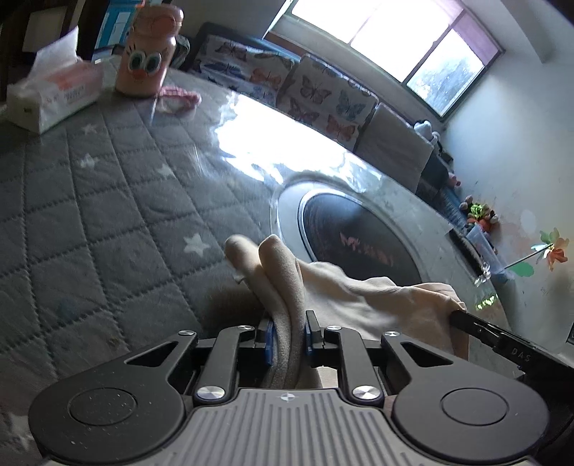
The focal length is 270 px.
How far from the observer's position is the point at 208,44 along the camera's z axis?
127.8 centimetres

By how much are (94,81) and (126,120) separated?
0.278 ft

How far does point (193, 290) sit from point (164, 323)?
3.7cm

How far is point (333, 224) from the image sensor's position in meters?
0.37

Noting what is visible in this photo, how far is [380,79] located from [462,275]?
2.44 metres

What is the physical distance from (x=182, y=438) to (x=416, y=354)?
0.08m

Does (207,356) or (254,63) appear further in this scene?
(254,63)

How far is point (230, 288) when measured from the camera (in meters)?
0.21

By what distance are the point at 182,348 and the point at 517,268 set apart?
196.8 cm

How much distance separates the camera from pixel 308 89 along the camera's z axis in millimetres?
1537

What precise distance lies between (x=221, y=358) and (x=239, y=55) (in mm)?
1827

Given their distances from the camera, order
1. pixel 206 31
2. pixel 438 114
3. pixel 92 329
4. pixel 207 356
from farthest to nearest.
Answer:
pixel 438 114, pixel 206 31, pixel 92 329, pixel 207 356

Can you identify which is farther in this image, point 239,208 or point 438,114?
point 438,114

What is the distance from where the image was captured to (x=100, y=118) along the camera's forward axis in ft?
0.81

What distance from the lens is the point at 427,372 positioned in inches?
2.51

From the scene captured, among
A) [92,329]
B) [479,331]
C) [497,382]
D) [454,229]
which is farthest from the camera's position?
[454,229]

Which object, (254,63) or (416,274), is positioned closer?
(416,274)

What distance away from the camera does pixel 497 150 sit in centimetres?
173.8

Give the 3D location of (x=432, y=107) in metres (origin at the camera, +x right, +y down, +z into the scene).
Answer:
(1.642, -1.656, 2.403)

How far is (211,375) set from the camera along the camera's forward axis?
2.65 inches

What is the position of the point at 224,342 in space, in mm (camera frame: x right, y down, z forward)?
(-23, 32, 90)

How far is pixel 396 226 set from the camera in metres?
0.49

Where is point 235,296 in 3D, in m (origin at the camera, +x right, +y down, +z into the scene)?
(-0.043, 0.037, 0.210)
